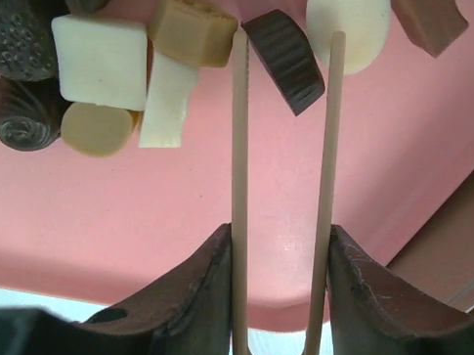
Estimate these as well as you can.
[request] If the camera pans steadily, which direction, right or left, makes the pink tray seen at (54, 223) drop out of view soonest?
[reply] right
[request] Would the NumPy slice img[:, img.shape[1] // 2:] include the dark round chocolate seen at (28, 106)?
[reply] no
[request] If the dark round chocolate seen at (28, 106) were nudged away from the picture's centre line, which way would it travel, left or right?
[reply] left
